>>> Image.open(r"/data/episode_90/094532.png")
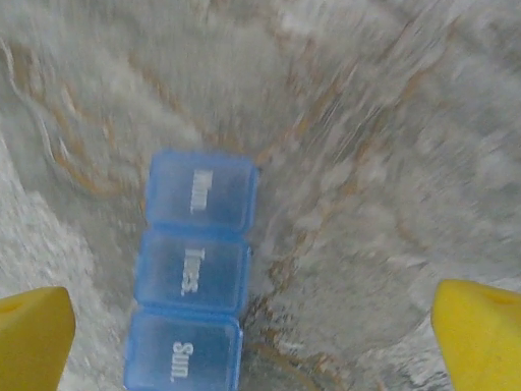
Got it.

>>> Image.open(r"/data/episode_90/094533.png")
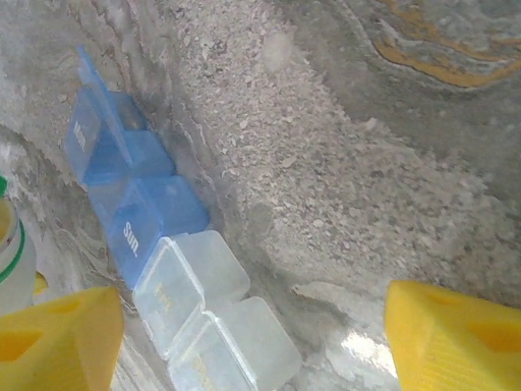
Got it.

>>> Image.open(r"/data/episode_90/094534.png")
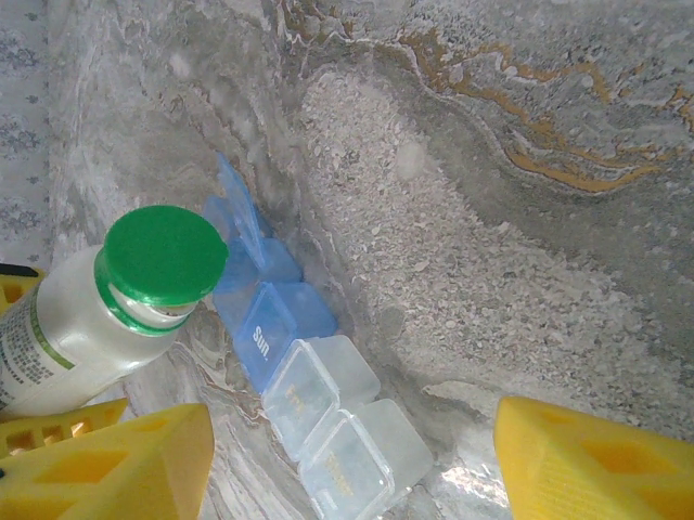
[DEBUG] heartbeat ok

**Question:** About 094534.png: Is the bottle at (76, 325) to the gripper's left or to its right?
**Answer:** left

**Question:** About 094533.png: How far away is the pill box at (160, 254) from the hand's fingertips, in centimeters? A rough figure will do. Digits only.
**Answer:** 5

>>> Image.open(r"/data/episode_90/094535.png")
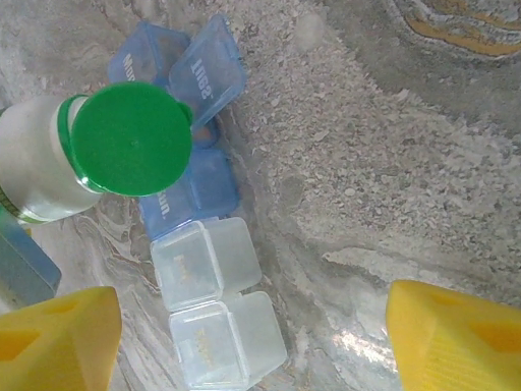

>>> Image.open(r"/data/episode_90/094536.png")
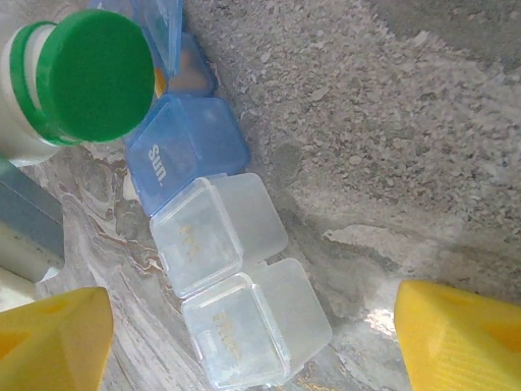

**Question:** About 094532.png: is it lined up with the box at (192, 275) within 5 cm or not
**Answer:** Yes.

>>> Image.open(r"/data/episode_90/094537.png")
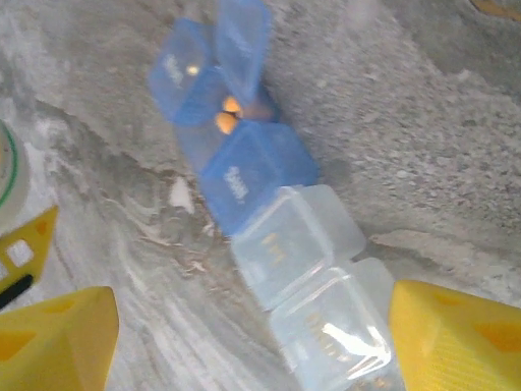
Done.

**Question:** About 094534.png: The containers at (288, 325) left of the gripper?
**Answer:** Yes.

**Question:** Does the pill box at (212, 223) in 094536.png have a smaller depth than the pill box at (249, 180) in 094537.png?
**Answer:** Yes.

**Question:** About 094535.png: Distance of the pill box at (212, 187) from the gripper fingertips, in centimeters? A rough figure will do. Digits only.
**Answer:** 6

